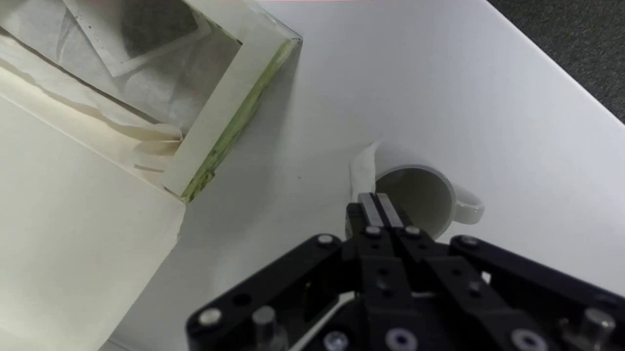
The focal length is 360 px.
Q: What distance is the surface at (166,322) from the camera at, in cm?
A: 45 centimeters or so.
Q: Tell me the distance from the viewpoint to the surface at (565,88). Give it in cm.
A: I'd estimate 32 centimeters.
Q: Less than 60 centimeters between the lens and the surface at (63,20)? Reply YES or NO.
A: YES.
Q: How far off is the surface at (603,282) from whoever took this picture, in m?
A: The surface at (603,282) sits about 0.41 meters away.
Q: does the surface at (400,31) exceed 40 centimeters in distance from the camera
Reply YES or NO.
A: NO.
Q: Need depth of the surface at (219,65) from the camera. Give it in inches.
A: 10 inches or so.
